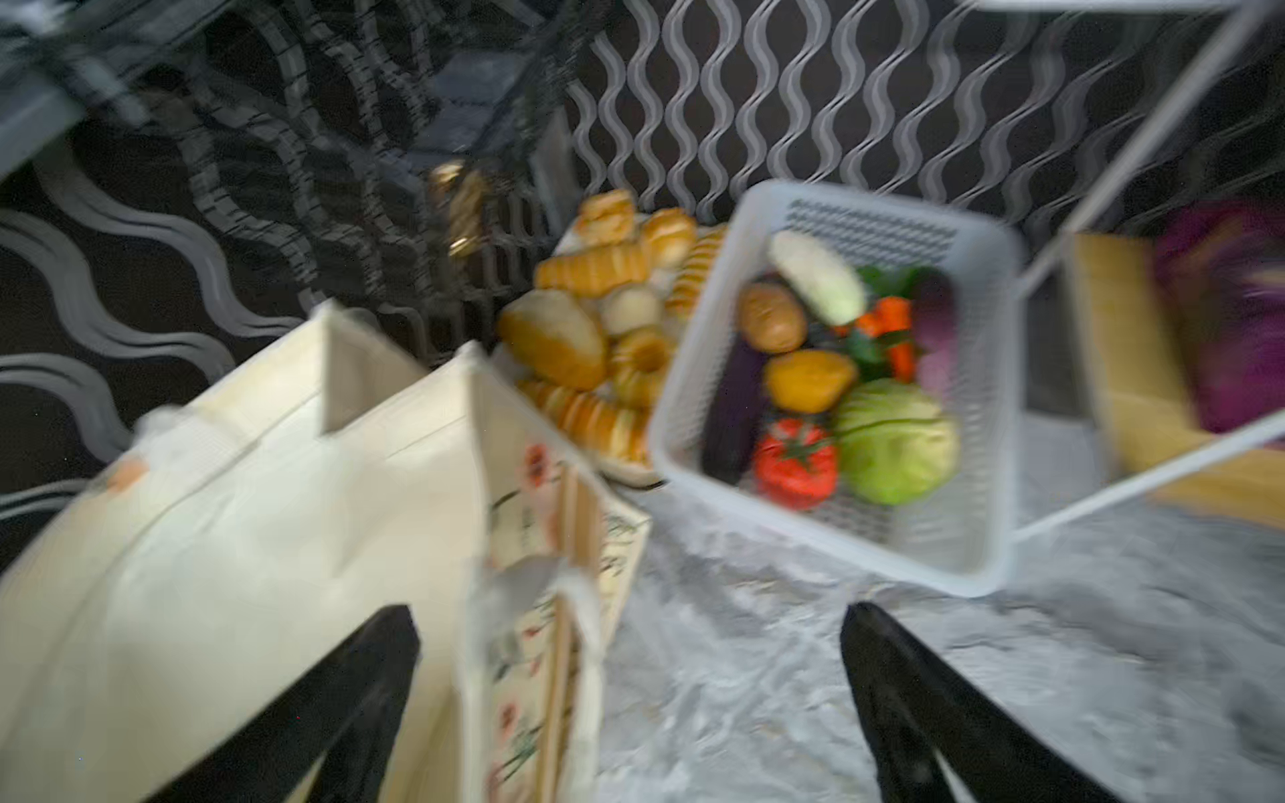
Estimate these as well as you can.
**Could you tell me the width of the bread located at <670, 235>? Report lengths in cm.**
6.8 cm

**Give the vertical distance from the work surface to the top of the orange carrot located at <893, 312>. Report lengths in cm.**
4.6 cm

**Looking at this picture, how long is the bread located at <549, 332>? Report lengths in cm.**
12.7 cm

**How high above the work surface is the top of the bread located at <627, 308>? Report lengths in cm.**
5.1 cm

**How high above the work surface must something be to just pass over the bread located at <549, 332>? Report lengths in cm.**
7.2 cm

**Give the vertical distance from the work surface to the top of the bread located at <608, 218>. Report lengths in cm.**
5.6 cm

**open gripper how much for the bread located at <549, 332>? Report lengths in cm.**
8.3 cm

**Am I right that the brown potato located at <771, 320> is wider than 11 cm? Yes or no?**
no

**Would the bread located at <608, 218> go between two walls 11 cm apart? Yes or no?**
yes

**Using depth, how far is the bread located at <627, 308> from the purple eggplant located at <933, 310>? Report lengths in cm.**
31.6 cm

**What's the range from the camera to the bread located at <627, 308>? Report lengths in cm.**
51.2 cm

